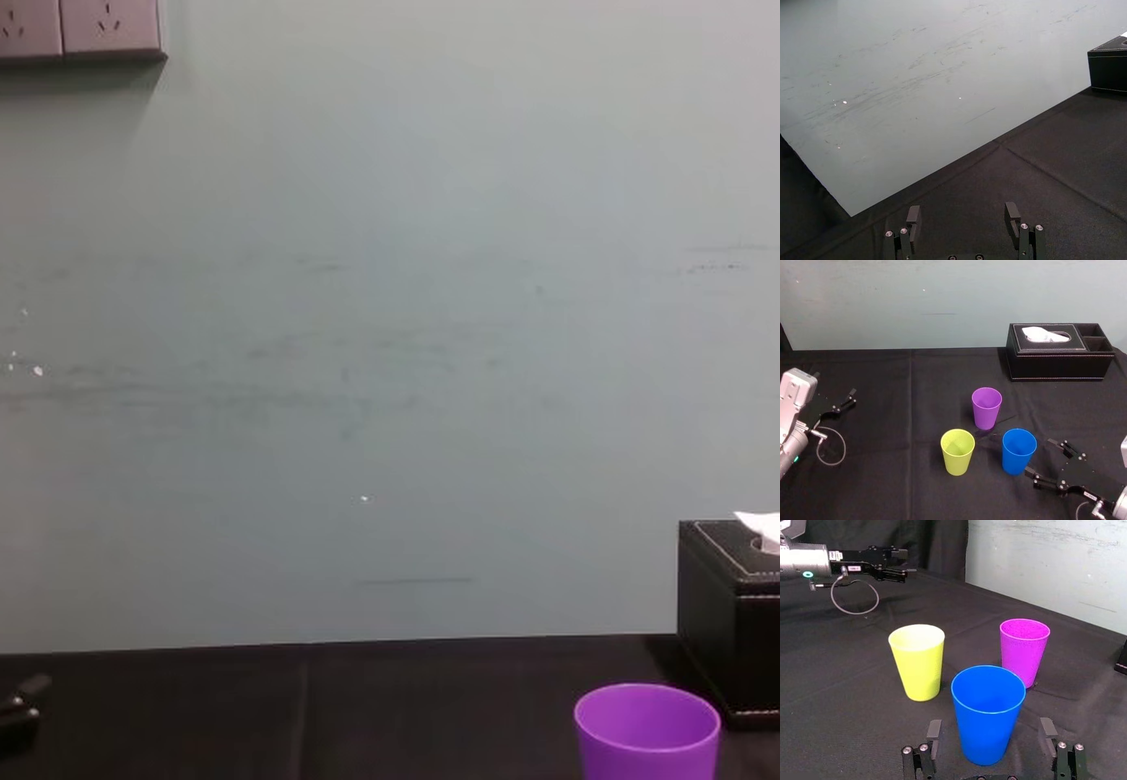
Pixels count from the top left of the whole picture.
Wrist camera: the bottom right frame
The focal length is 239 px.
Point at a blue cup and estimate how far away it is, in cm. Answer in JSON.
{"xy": [988, 704], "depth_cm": 24.7}
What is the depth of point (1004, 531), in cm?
90.3
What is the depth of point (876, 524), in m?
0.81
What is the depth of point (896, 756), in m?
0.23
